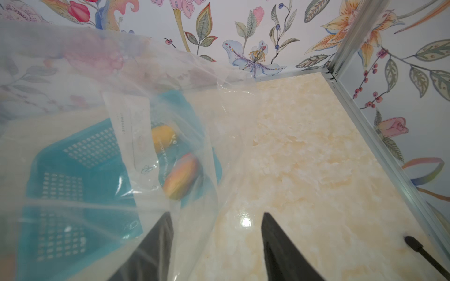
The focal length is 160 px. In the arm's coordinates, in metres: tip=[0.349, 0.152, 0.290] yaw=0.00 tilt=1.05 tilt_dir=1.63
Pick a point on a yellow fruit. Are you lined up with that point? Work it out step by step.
Yellow fruit: at (180, 179)
Going straight down, the gripper lands at: (234, 240)
Offset right in the image ≈ -0.113 m
Offset up in the image ≈ 0.106 m
Image right, in the arm's axes = (cos(yaw), sin(yaw)) = (cos(0.00), sin(0.00)) = (1.000, 0.000)
Image up, in the arm's axes = (-sin(yaw), cos(yaw)) = (0.000, 1.000)
Move = offset right × image right + offset up × image up = -0.113 × (1.000, 0.000) + 0.106 × (0.000, 1.000) = (-0.113, 0.106) m
Goal = tip + move = (0.349, 0.152) + (-0.113, 0.106) = (0.236, 0.258) m
Length of the move = √((-0.113)² + 0.106²) = 0.155 m
Lined up (within 0.02 m)? 0.155 ≥ 0.02, so no
